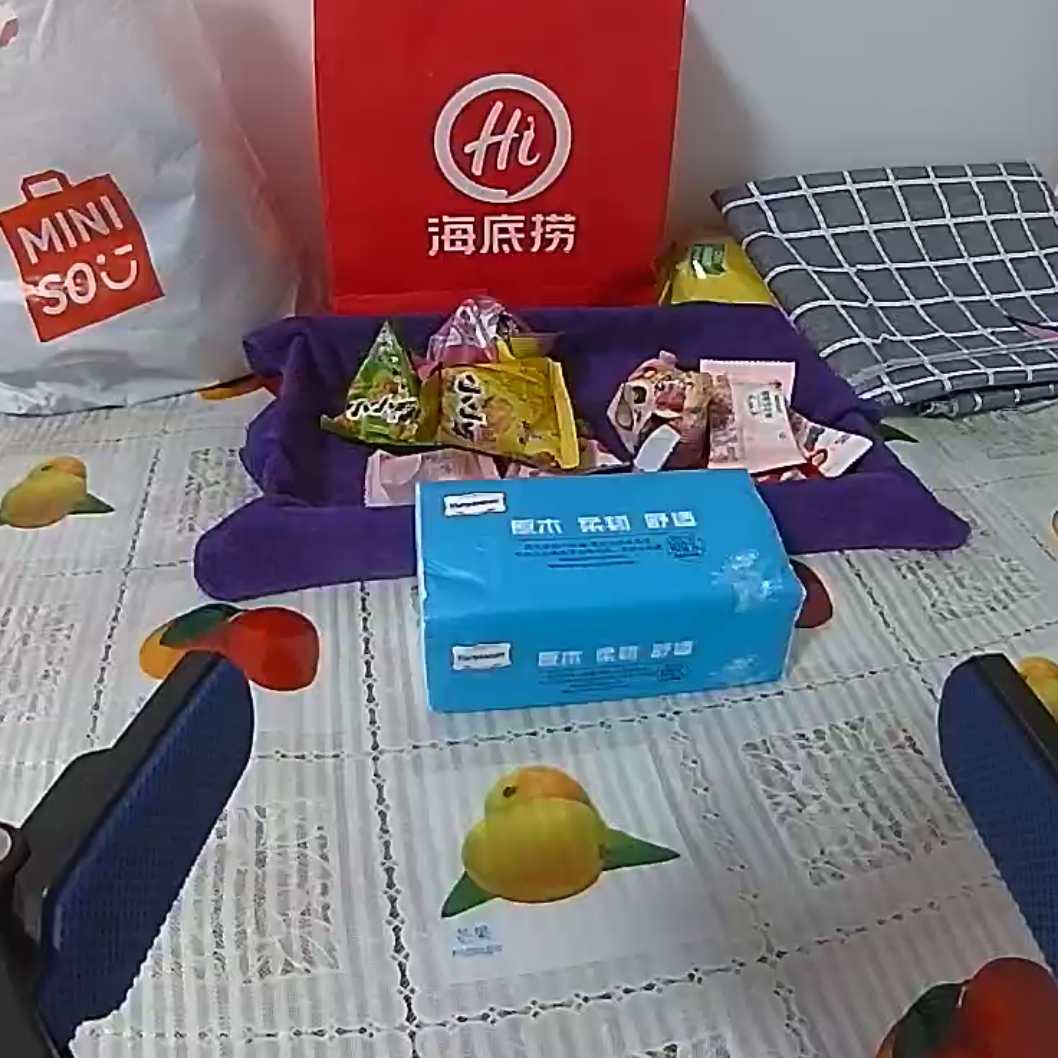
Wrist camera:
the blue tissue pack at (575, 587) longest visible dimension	5.9 inches
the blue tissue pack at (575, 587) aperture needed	3.9 inches
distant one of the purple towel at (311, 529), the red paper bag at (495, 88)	The red paper bag
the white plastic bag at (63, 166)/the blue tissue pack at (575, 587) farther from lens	The white plastic bag
